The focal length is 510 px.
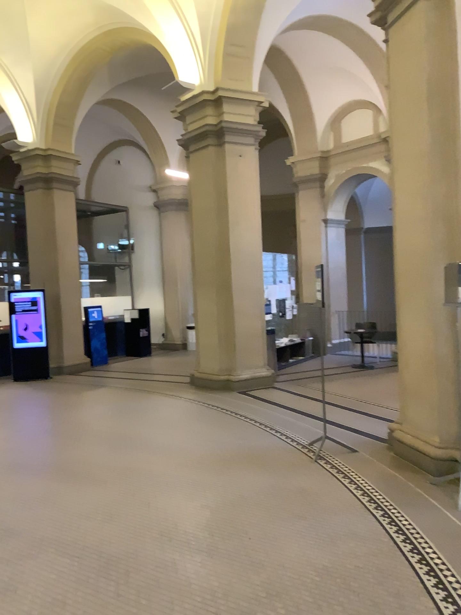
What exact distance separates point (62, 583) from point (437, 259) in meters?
3.55

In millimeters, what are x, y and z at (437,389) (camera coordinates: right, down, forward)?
(1729, 736, 4258)

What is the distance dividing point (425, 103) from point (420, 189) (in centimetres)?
70

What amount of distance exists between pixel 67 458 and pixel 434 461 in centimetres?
333

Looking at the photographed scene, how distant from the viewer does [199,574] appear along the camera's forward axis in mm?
2902

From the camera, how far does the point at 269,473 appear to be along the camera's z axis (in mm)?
4355

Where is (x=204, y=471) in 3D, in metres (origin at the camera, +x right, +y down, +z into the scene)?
(-0.22, 1.49, 4.47)

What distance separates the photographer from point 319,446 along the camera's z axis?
4938mm

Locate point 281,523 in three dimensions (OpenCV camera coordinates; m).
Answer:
(0.35, 1.51, 3.45)

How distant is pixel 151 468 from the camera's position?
4.58 metres

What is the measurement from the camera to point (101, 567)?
3010 millimetres

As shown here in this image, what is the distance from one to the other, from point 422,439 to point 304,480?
1110mm

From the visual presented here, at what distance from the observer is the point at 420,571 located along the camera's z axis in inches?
111

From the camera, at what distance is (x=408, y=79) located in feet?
14.5

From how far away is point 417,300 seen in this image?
4.42 metres

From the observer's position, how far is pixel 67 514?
3730mm
